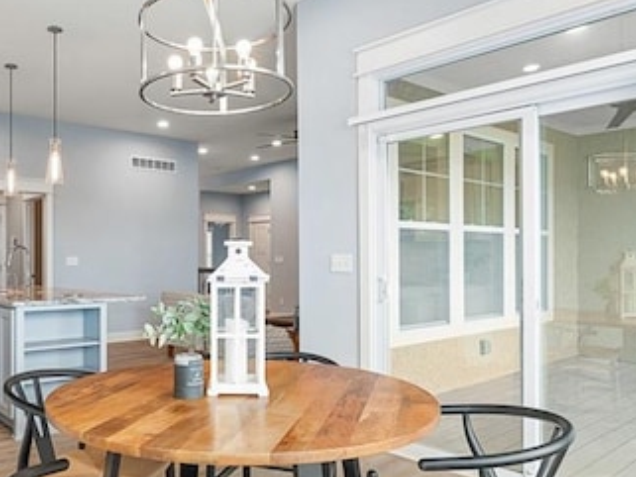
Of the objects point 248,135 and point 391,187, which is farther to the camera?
point 248,135

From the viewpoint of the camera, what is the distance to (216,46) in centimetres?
228

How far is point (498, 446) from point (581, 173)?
1551 mm

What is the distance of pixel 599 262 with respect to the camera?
3216 mm

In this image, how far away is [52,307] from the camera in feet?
12.9

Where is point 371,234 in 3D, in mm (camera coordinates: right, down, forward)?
(300, -21, 3797)

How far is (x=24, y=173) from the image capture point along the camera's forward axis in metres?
7.05

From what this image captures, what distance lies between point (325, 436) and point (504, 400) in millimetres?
2294

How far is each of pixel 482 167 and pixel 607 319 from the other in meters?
1.01

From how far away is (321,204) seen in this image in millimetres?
4049

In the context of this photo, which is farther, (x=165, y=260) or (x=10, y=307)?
(x=165, y=260)

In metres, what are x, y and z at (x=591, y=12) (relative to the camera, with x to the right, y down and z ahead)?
(1.22, -1.04, 3.08)

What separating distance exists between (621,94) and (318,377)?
6.41 feet

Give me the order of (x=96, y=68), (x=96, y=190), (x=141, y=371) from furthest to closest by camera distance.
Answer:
(x=96, y=190), (x=96, y=68), (x=141, y=371)

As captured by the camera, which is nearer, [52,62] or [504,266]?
[504,266]

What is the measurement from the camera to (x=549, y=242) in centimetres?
333

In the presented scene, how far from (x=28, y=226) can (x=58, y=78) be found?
2.64 metres

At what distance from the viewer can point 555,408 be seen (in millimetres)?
3305

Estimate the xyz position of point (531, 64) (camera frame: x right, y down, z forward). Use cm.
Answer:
(105, -88, 332)

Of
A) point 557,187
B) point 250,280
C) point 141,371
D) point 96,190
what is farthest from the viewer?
point 96,190

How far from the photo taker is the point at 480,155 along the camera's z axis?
11.9ft

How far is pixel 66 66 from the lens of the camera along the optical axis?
212 inches

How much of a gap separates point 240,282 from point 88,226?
6.59m
